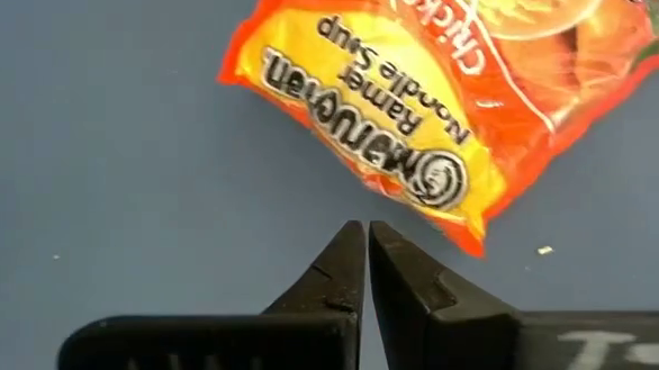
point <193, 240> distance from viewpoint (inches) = 7.2
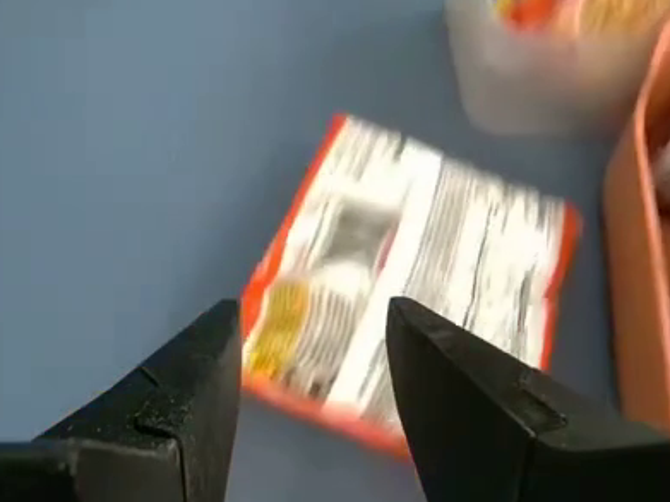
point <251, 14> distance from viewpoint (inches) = 13.0
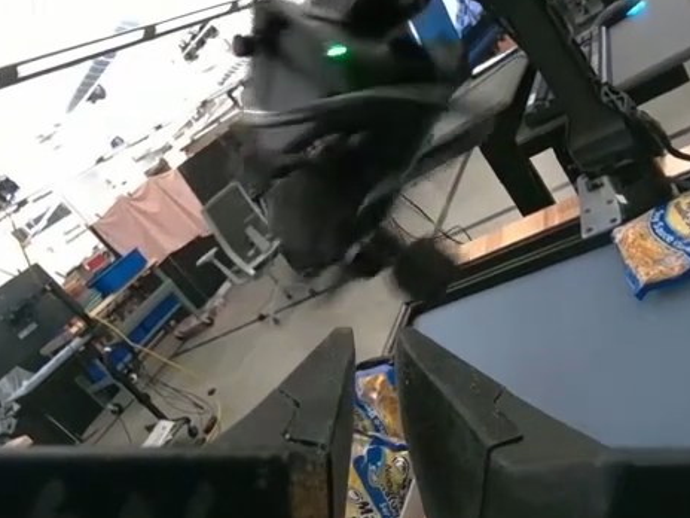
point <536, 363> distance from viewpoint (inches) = 21.2
